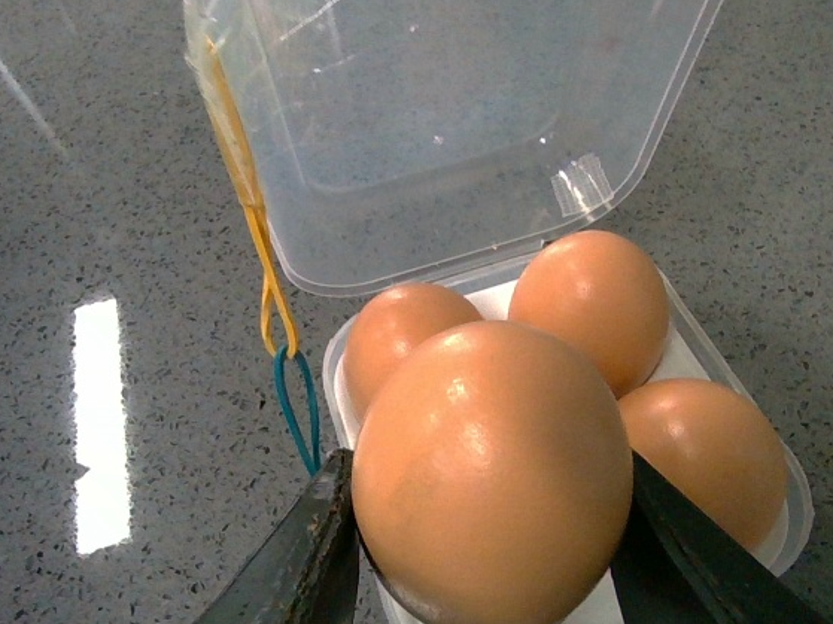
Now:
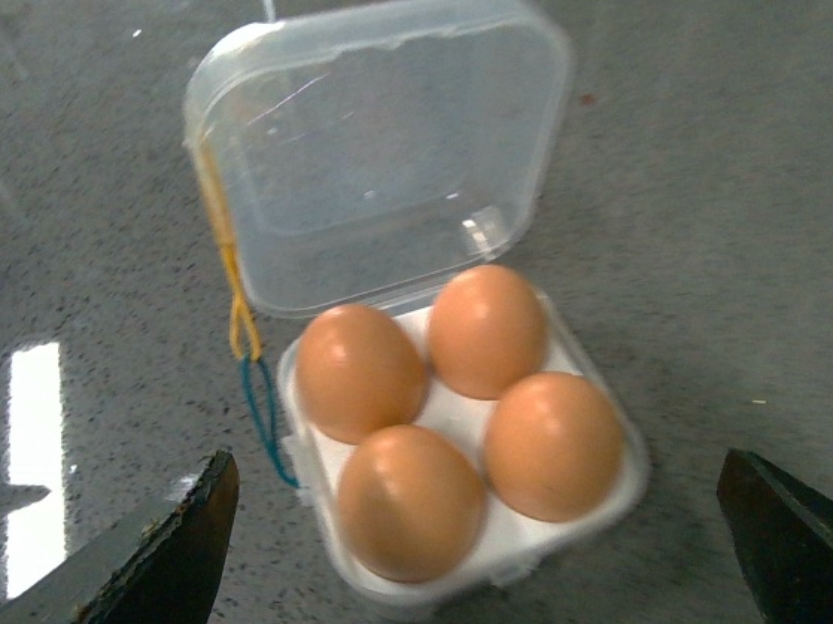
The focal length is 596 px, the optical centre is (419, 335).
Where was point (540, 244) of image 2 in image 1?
[638, 202]
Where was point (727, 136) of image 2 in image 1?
out of view
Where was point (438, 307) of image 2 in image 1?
[526, 286]
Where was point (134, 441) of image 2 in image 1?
[157, 439]
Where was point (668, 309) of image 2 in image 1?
[804, 283]
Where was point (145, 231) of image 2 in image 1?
[174, 188]
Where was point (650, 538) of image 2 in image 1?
[794, 586]
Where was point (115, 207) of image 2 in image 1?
[142, 161]
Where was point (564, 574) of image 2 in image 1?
out of view
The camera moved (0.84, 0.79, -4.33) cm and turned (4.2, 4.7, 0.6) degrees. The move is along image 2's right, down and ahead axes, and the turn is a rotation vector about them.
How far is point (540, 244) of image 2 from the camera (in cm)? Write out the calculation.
Same point in image 1: (638, 202)
Lens distortion: small
Without the rotation = (638, 202) rotated by (-4.2, -4.7, -0.6) degrees = (580, 248)
Disparity in x = 580 - 540 = 40 px
Pixels from centre = 580 - 419 = 161 px
Depth = (focal length * move right - pixels from centre * move ahead) / disparity = (596 * 0.84 - 161 * (-4.33)) / 40 = (500.64 - (-697.13)) / 40 = 1197.77 / 40 = 29.9 cm
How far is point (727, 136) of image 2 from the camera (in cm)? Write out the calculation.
Same point in image 1: out of view, so can't triangulate
Estimated depth: about 35.4 cm
